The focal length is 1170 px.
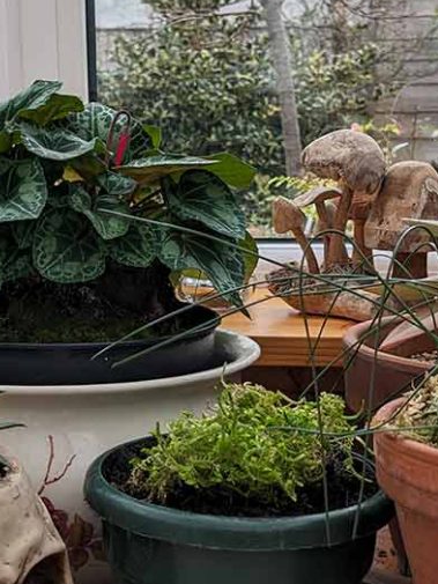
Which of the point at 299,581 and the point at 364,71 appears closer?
the point at 299,581

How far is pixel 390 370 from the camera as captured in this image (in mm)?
956

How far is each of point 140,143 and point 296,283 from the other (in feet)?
0.78

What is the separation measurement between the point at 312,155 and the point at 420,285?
39 cm

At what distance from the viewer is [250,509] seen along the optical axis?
879 millimetres

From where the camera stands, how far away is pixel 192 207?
1.09m

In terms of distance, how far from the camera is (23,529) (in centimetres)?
83

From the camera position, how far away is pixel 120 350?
1024mm

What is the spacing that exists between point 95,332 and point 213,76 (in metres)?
0.60

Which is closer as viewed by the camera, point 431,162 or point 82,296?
point 82,296

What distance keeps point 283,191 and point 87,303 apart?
54 cm

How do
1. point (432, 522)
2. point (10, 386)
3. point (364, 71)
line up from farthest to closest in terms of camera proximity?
point (364, 71), point (10, 386), point (432, 522)

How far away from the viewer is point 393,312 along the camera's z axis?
0.85 metres

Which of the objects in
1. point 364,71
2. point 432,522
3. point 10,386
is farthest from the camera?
point 364,71

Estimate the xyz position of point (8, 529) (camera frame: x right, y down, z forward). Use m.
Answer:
(-0.15, 0.17, 0.82)

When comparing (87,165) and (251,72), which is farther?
(251,72)

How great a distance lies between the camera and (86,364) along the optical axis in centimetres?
101

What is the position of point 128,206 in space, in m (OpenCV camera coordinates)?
(-0.08, -0.08, 1.08)

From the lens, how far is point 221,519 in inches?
33.0

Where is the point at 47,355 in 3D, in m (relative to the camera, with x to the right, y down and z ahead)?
(-0.15, 0.06, 1.01)

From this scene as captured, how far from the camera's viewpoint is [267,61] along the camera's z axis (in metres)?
1.56

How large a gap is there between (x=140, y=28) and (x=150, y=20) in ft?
0.06

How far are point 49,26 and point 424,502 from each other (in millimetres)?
952
